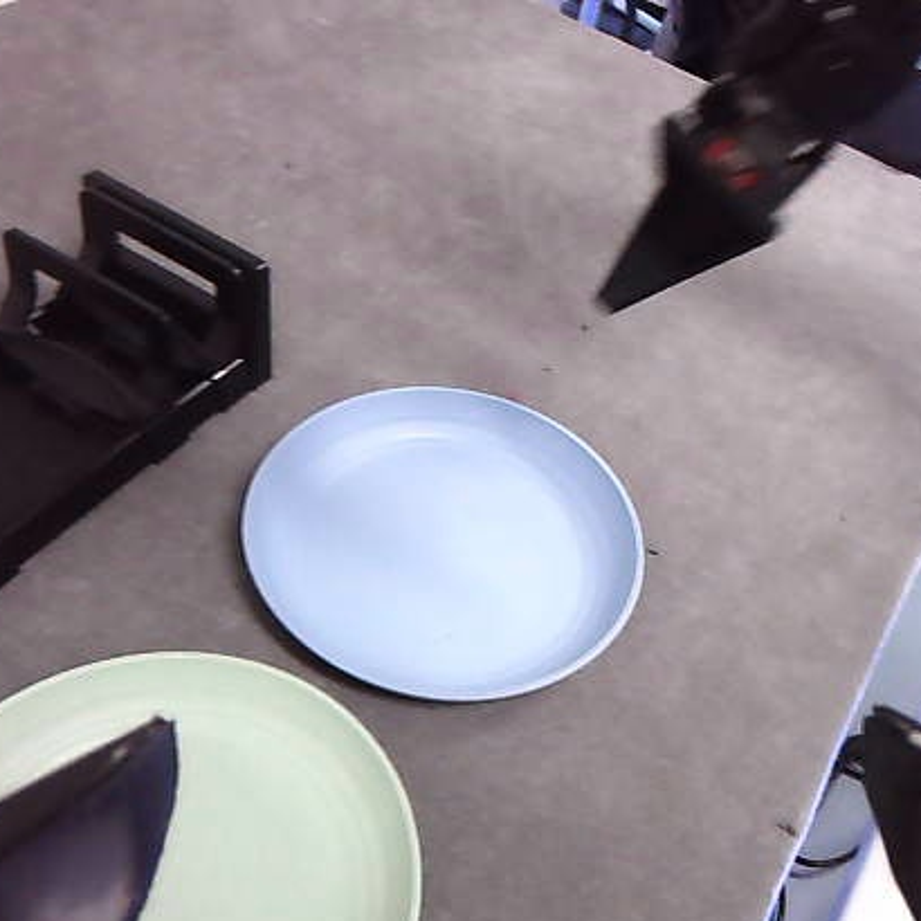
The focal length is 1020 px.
1. Tell me if the plate at (439, 537) would slide into a 14in opening without touching the sides. Yes or no?
yes
